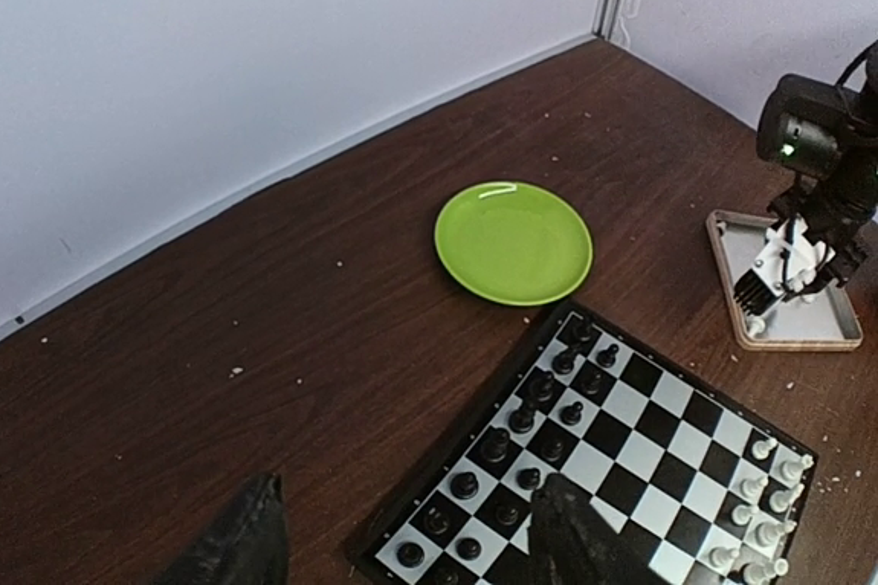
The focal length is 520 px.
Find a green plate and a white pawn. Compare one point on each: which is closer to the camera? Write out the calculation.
Green plate: at (513, 242), depth ~ 48.8 cm
White pawn: at (764, 446), depth ~ 31.7 cm
Compare the depths: 31.7 < 48.8
Closer: white pawn
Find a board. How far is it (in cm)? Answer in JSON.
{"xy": [658, 446], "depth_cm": 33.9}
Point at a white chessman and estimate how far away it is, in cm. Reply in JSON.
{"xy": [781, 500], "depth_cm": 29.0}
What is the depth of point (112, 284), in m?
0.46
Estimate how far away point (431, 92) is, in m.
0.67
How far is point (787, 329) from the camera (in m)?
0.42
